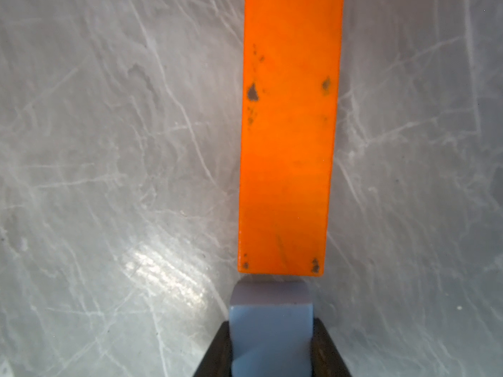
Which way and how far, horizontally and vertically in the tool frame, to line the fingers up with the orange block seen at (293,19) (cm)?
0.5 to the right / 10.0 up
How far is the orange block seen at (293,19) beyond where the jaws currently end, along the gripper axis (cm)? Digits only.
2.0
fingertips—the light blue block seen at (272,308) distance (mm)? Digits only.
24
